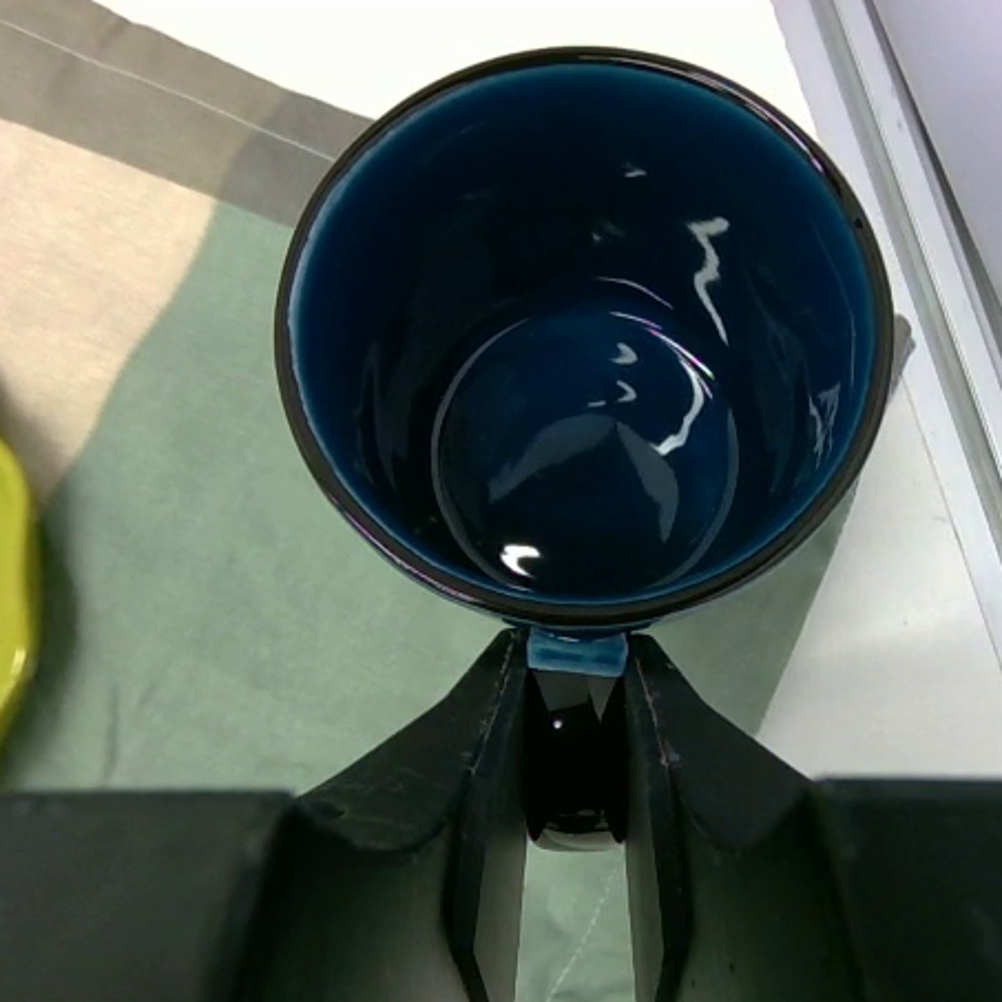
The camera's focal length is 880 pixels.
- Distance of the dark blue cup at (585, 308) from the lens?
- It's about 164 millimeters away.
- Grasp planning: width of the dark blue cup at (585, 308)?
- The dark blue cup at (585, 308): about 83 millimeters.
